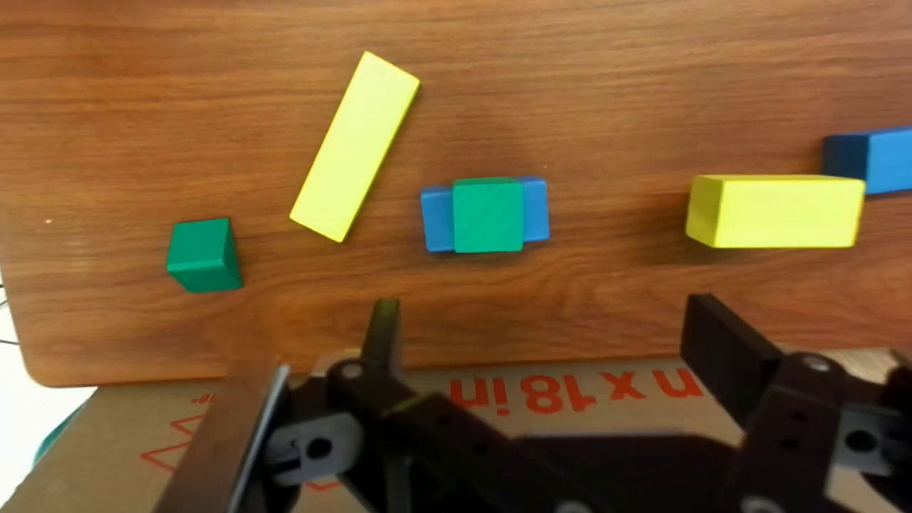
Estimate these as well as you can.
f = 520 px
the arched blue block seen at <536, 209> depth value (metres): 0.249
the smooth green cube seen at <488, 215> measured width (metres): 0.029
